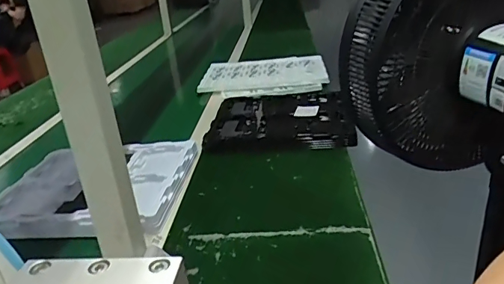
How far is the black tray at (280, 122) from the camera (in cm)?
100.5
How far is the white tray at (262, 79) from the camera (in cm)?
133.4
